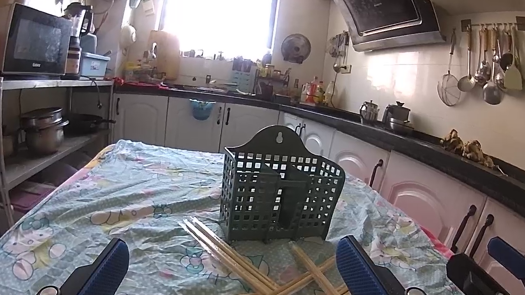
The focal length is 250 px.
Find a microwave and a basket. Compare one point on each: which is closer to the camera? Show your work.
Microwave: at (42, 36), depth ≈ 69.1 cm
Basket: at (280, 190), depth ≈ 35.6 cm
Comparison: 35.6 < 69.1
Closer: basket
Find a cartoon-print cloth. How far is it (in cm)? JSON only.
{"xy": [143, 188], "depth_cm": 47.9}
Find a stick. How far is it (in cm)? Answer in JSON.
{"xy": [298, 253], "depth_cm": 32.4}
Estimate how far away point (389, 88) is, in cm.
134.8
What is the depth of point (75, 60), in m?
1.05
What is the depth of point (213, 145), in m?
1.88
